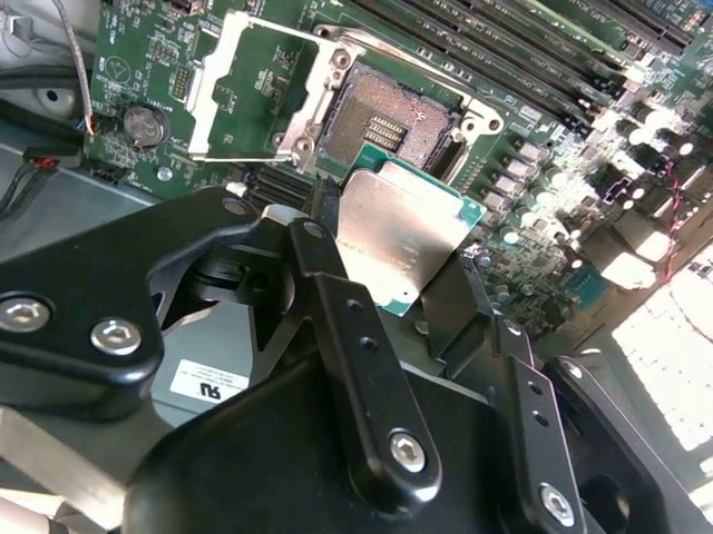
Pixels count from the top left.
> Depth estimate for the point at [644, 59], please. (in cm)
About 20.2 centimetres
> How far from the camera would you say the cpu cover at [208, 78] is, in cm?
About 16.3 centimetres
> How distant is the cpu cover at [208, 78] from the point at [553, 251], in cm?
About 21.1 centimetres
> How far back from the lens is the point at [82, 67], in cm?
About 19.4 centimetres
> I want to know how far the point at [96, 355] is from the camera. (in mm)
About 58 millimetres
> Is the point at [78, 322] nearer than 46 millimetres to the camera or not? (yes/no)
No
